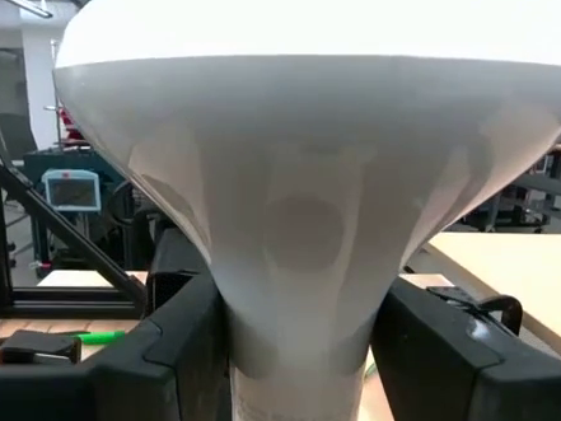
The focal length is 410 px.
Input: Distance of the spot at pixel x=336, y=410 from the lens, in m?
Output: ~0.090 metres.
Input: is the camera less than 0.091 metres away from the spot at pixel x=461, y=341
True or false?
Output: True.
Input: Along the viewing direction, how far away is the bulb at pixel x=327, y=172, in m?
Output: ~0.056 metres.
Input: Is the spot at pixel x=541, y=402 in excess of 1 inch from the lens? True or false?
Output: True.
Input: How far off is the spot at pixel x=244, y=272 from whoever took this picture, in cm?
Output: ~7.2 centimetres.
